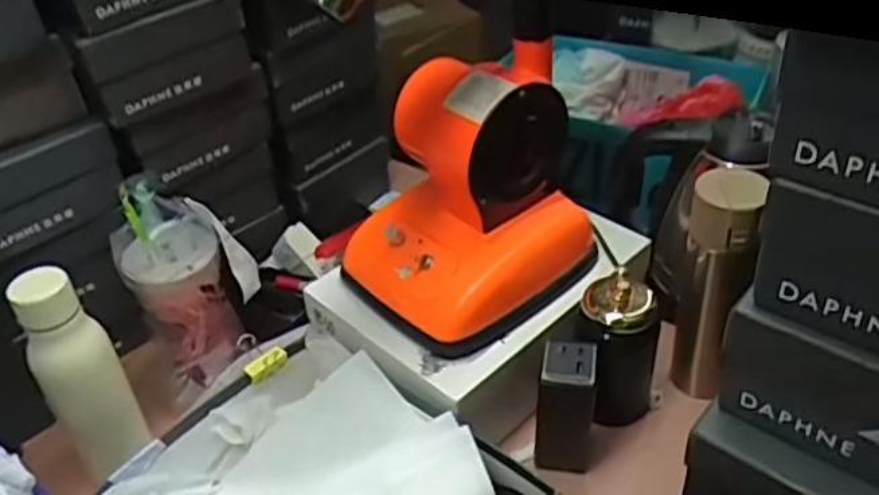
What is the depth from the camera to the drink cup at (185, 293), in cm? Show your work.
Edge pixels: (126, 179), (226, 359)
Real size across the view ≈ 20.4 cm
Apparent size = √((226 − 126)² + (359 − 179)²) = 206 px
Focal length ≈ 770 px
Depth = focal length × real size / apparent size = 770 × 20.4 / 206 = 76.3 cm
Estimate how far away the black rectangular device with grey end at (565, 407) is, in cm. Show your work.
Edge pixels: (572, 340), (559, 470)
Real size across the view ≈ 12.0 cm
Apparent size = √((572 − 559)² + (470 − 340)²) = 131 px
Depth = focal length × real size / apparent size = 770 × 12.0 / 131 = 70.5 cm
